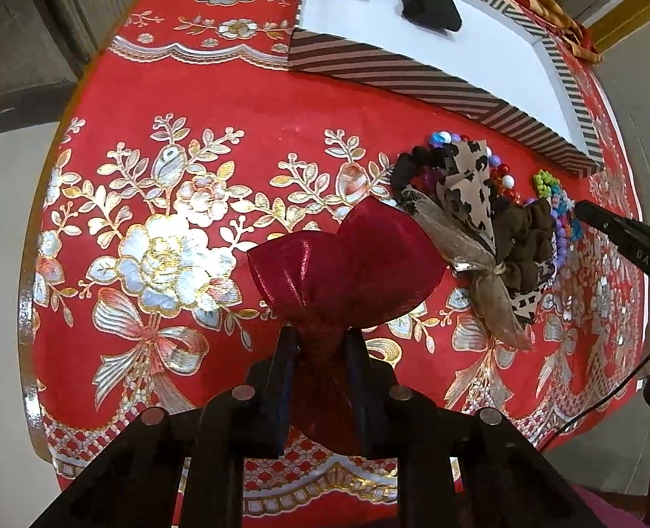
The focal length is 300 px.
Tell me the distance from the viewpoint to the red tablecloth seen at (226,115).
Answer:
The red tablecloth seen at (226,115) is at a depth of 6.0 inches.
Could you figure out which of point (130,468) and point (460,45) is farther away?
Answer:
Between point (460,45) and point (130,468), the one that lies farther from the camera is point (460,45).
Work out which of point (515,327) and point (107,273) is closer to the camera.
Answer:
Comparing how far point (515,327) and point (107,273) are from the camera, the nearer is point (107,273).
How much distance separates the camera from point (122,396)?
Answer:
The range from the camera to point (122,396) is 4.8 inches.
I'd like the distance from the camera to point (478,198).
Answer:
Point (478,198) has a depth from the camera of 5.3 inches.
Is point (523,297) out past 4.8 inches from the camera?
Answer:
Yes.
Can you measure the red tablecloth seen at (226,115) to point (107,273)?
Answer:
The 3D distance between the red tablecloth seen at (226,115) and point (107,273) comes to 4.4 inches.
